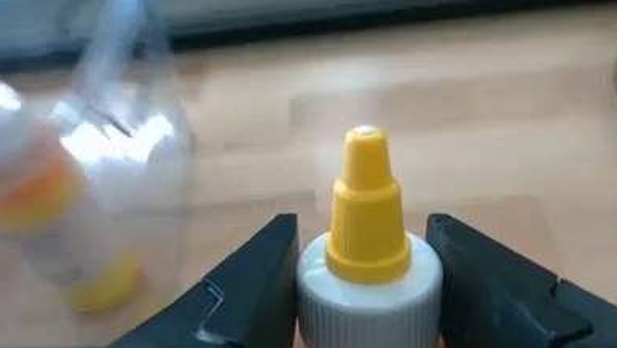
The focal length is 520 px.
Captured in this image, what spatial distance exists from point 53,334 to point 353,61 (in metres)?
0.21

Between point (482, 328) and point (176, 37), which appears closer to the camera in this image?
point (482, 328)

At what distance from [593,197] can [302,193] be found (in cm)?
13.1

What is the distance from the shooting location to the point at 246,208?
0.25 meters

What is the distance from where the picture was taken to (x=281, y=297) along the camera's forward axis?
82mm

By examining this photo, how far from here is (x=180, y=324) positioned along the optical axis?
6.4cm

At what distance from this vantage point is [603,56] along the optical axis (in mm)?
284

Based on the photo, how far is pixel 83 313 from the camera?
21.9cm

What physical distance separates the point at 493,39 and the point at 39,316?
283 mm

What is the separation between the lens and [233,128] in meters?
0.29

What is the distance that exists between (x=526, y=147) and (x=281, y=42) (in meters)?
0.17

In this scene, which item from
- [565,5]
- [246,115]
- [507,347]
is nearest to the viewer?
[507,347]

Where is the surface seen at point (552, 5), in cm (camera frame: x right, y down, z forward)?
(15.4, -10.6, 31.7)

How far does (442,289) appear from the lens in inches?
3.79

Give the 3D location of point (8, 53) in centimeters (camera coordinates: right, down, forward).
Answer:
(-20.3, -8.2, 35.4)

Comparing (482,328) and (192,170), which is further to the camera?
(192,170)

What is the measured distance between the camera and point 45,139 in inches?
6.58

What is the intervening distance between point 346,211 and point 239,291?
0.98 inches

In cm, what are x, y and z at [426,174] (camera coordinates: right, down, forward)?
(5.6, 0.0, 24.6)

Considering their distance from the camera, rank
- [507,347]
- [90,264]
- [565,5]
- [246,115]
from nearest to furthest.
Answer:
[507,347] < [90,264] < [246,115] < [565,5]

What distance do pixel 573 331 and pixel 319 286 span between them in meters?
0.04

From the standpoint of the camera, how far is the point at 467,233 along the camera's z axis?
94 mm
